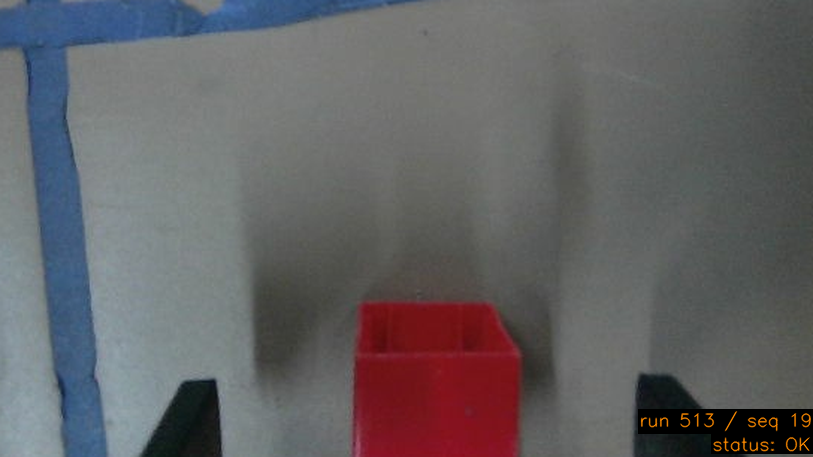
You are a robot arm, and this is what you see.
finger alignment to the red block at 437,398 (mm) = 0 right; 14 up
